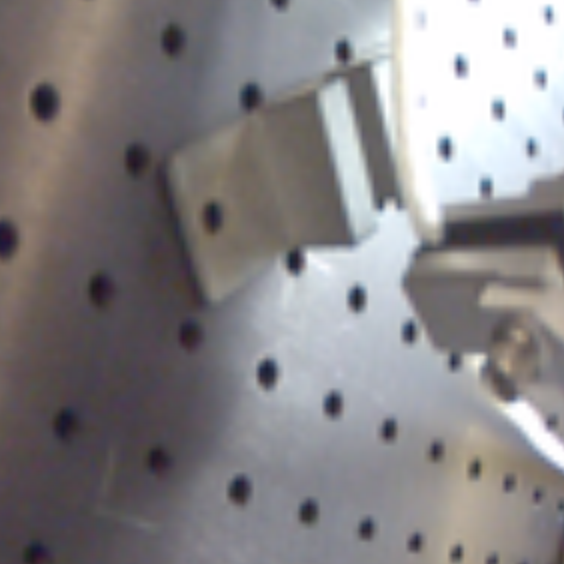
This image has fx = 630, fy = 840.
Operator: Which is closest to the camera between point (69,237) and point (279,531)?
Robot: Point (69,237)
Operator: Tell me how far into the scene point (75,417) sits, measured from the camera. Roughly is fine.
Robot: Roughly 15 cm
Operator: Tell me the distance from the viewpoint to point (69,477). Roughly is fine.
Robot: Roughly 14 cm
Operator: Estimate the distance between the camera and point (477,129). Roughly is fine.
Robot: Roughly 22 cm
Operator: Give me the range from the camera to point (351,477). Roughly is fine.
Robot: Roughly 19 cm
